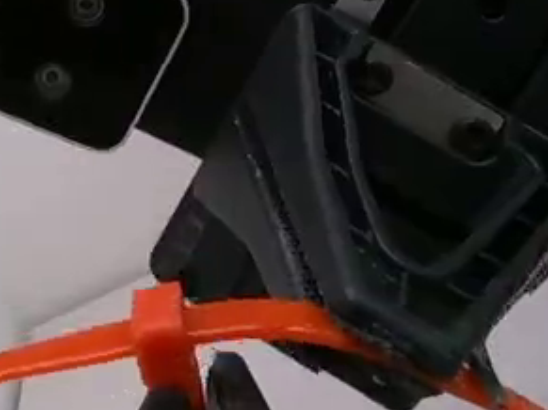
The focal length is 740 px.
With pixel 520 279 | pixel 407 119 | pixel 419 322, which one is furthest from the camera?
pixel 407 119

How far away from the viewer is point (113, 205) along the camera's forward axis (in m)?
0.977

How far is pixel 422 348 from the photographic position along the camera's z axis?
0.084 m

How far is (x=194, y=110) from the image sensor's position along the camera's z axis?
17.7cm

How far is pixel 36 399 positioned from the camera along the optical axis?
894 mm

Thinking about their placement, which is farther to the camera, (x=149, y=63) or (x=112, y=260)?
(x=112, y=260)

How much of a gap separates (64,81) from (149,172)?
81.9 centimetres

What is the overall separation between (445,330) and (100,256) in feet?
3.148

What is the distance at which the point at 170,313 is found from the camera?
84 millimetres

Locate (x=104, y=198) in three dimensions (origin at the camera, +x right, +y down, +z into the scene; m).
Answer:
(-0.227, -0.009, 0.969)

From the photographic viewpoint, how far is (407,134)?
13.8 cm

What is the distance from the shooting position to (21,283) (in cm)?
99.9

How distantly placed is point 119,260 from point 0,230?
166 millimetres

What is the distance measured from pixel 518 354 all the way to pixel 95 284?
58.2cm

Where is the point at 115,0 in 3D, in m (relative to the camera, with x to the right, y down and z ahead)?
(-0.034, -0.043, 0.151)

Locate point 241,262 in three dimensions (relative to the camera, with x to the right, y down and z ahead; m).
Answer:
(-0.007, 0.012, 0.164)

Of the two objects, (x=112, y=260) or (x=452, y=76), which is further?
(x=112, y=260)

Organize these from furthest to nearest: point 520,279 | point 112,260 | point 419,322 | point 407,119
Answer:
point 112,260, point 407,119, point 520,279, point 419,322

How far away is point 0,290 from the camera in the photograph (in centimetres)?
99.4

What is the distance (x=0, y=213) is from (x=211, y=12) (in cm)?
85.0

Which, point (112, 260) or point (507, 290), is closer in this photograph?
point (507, 290)

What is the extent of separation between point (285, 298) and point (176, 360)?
0.068ft

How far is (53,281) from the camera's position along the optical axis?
101.0 centimetres
